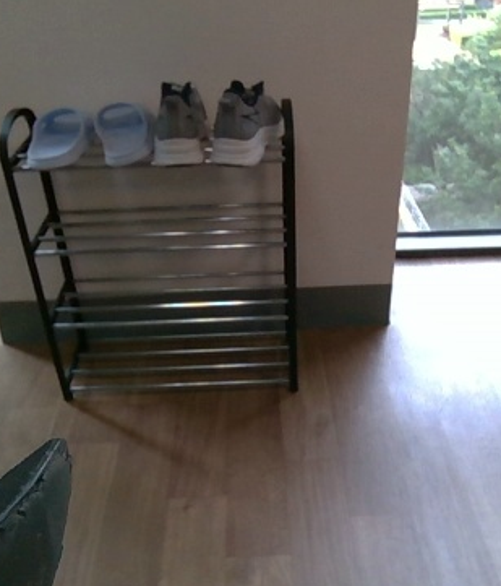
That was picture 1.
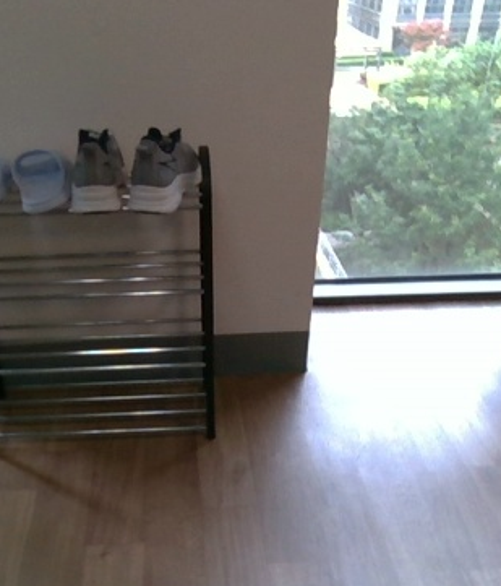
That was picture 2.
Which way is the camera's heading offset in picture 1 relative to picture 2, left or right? Left.
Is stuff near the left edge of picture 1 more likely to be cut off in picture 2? Yes.
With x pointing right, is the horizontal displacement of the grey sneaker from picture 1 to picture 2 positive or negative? Negative.
